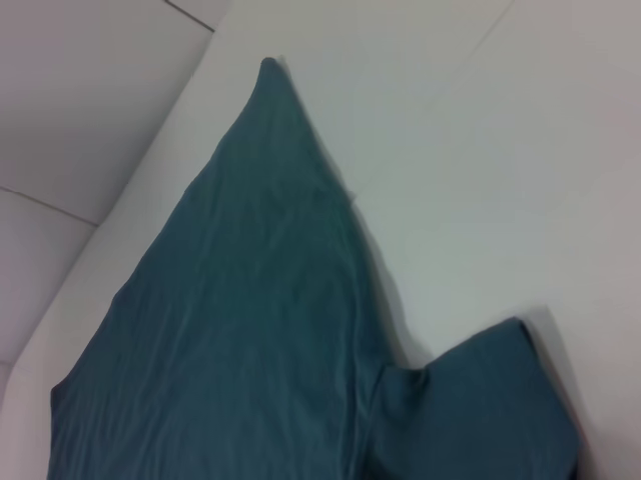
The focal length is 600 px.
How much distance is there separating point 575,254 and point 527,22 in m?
0.143

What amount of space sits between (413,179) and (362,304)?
0.256ft

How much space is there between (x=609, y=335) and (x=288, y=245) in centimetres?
25.4

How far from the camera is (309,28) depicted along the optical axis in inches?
22.66

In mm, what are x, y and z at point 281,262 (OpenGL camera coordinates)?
(-32, -15, -433)

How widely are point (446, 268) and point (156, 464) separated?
307 mm

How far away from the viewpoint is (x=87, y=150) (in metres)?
0.941

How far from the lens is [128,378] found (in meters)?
0.606

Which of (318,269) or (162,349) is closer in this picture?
(318,269)

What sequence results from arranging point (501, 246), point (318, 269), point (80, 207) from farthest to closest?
point (80, 207) → point (318, 269) → point (501, 246)

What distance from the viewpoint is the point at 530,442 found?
221 mm

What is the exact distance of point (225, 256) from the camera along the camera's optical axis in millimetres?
522

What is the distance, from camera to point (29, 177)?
948 mm

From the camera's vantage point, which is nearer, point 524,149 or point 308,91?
point 524,149

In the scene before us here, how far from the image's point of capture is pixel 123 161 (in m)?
0.962

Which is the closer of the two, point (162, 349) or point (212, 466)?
point (212, 466)

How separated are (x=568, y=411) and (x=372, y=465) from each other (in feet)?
0.291

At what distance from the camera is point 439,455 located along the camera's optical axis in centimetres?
25.3

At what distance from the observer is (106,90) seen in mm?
891

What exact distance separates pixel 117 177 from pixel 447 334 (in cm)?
81.1

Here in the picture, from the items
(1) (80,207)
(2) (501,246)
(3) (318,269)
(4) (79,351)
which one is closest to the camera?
(2) (501,246)

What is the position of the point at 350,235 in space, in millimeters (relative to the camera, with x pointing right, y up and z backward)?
(15, 4, -369)

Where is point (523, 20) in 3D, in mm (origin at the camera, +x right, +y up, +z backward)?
(104, 117, -322)
